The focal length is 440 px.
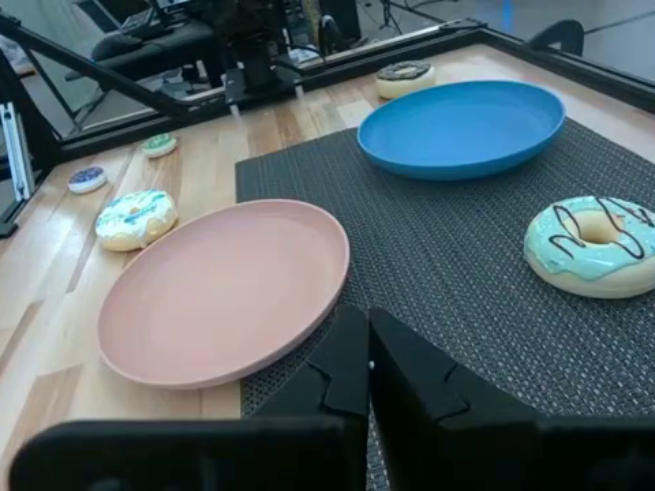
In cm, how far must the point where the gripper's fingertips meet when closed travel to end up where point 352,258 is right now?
24.7

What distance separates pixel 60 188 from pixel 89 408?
450 millimetres

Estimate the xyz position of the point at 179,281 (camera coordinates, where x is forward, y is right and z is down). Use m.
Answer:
(0.374, -0.125, 0.031)

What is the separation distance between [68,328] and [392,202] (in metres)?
0.30

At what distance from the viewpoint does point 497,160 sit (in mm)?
371

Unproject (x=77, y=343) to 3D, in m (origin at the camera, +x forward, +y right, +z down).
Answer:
(0.349, -0.199, 0.078)

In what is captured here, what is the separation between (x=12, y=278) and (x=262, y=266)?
0.29 meters

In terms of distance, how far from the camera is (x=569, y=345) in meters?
0.25

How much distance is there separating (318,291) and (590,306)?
173mm

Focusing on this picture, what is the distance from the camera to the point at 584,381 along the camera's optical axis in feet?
0.76

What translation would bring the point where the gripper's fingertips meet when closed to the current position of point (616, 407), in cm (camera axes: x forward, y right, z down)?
(10.7, 13.1, 6.0)

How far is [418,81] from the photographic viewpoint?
569mm

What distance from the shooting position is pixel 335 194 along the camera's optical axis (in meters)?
0.44

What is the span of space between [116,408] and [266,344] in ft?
0.35

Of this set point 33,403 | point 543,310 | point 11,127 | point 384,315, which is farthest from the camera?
point 11,127

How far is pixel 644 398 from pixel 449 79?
1.701ft

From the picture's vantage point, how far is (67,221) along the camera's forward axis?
1.763 ft

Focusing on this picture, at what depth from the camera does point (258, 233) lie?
1.297 feet

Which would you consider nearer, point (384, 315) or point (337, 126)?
point (384, 315)

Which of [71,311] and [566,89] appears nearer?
[71,311]

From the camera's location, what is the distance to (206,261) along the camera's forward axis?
387 mm

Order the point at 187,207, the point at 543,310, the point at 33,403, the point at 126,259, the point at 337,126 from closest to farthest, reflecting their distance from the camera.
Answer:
the point at 543,310 < the point at 33,403 < the point at 126,259 < the point at 187,207 < the point at 337,126

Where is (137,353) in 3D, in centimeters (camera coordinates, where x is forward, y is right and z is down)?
(30.6, -13.2, 7.5)

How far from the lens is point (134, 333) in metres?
0.32

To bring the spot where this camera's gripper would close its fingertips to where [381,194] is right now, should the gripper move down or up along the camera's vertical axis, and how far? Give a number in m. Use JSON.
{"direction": "up", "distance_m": 0.068}

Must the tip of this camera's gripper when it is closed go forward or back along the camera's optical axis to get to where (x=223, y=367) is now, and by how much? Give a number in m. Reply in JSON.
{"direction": "forward", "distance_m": 0.175}

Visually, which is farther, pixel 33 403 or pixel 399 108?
pixel 399 108
